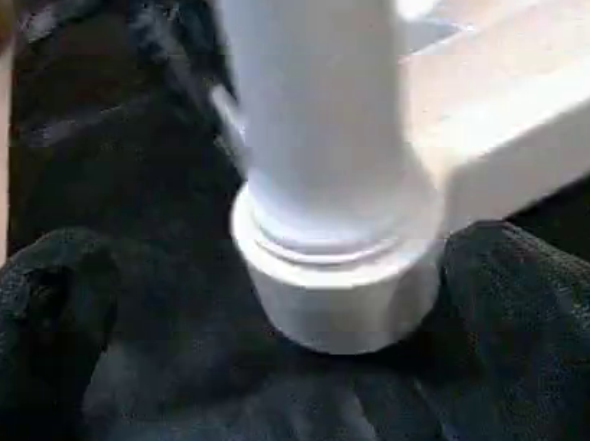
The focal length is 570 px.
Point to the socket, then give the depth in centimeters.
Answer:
(336, 281), 13.9 centimeters

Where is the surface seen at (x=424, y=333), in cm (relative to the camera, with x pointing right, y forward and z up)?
(3.6, 16.7, -3.2)

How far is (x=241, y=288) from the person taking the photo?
0.187 meters

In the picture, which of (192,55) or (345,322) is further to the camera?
(192,55)

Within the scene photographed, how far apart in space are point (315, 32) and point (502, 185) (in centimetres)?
9.9

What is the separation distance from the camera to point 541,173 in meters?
0.188

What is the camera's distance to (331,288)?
13.9cm

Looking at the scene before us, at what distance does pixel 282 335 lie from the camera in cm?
17.2

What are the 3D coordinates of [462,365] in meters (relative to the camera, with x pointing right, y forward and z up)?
(0.044, 0.158, -0.039)

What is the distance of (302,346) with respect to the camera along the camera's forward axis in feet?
0.550

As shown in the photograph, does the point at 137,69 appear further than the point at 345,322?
Yes

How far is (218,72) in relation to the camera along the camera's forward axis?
220 mm

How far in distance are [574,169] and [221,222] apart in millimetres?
121

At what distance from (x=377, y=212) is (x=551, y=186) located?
0.283 feet

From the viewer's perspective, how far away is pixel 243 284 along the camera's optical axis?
0.188 metres

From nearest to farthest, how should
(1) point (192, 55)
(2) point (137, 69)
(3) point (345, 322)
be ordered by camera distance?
(3) point (345, 322) < (1) point (192, 55) < (2) point (137, 69)

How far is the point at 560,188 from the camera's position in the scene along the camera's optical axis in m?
0.197
